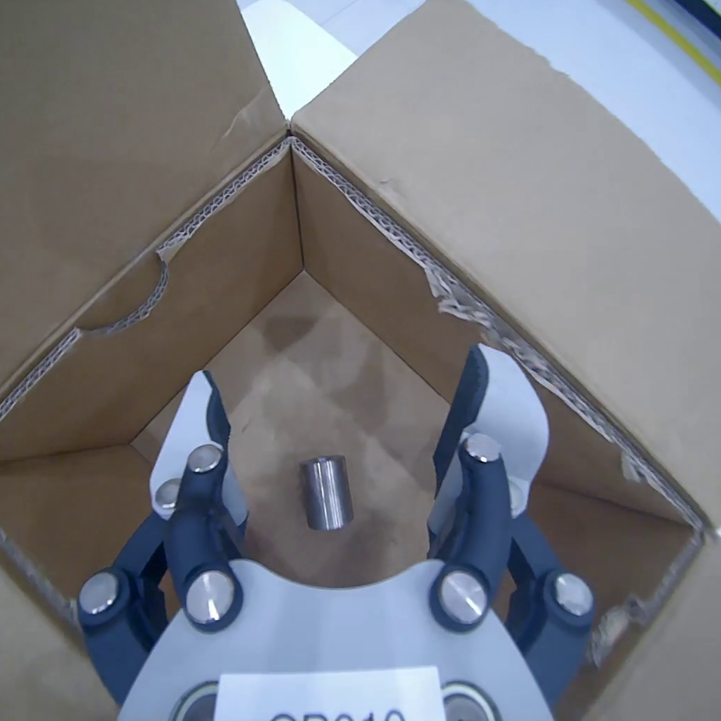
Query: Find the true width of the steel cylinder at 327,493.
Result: Looks like 36 mm.
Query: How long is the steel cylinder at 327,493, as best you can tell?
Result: About 53 mm, I think.
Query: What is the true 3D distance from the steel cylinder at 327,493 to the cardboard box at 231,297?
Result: ~161 mm
